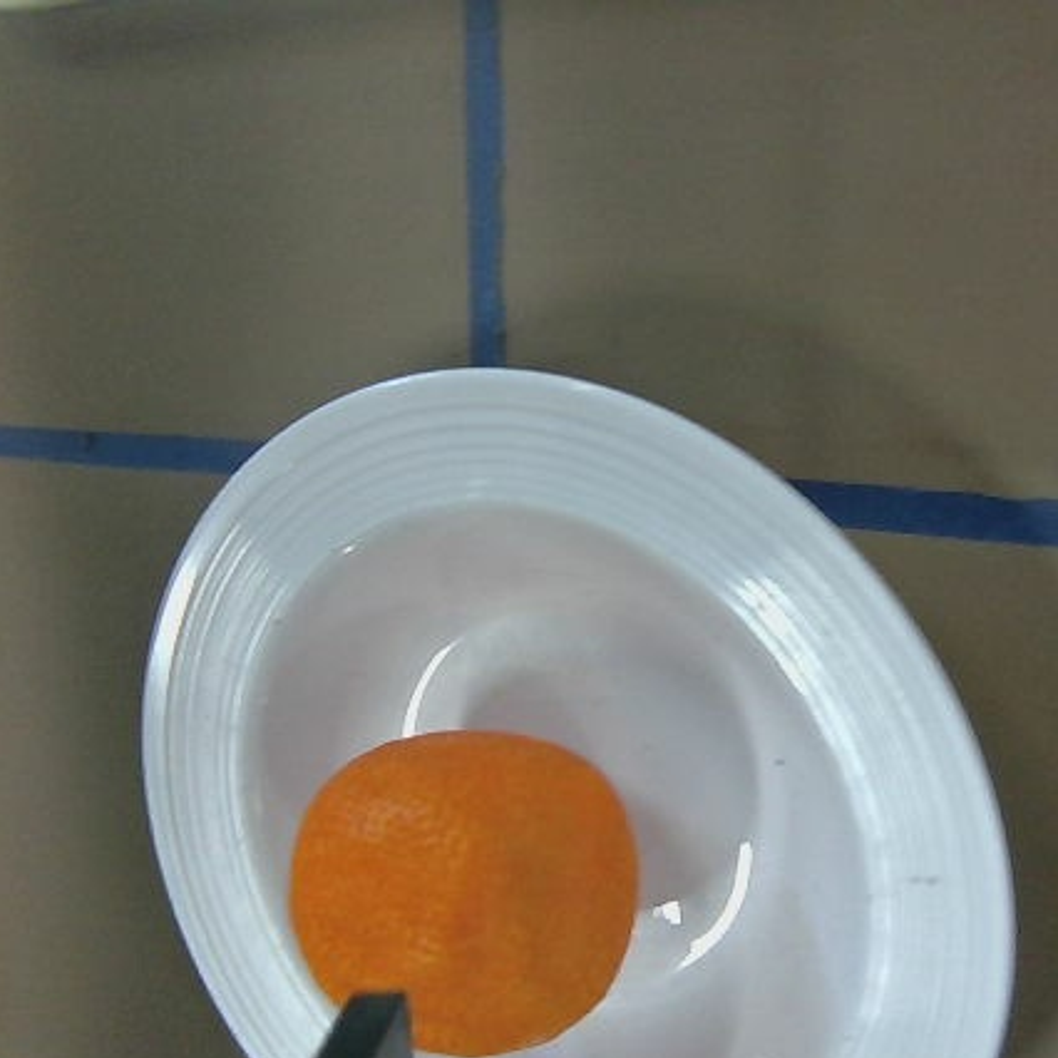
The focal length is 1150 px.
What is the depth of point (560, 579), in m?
0.27
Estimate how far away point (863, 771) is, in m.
0.23
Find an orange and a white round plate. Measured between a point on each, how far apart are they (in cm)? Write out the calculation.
Orange: at (463, 868), depth ≈ 23.4 cm
White round plate: at (470, 547), depth ≈ 27.1 cm
Offset across the image ≈ 6.7 cm
Depth offset = 27.1 - 23.4 = 3.7 cm
Total distance = √(offset across the image² + depth offset²) = √(6.7² + 3.7²) = 7.7 cm
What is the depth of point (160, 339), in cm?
32.2
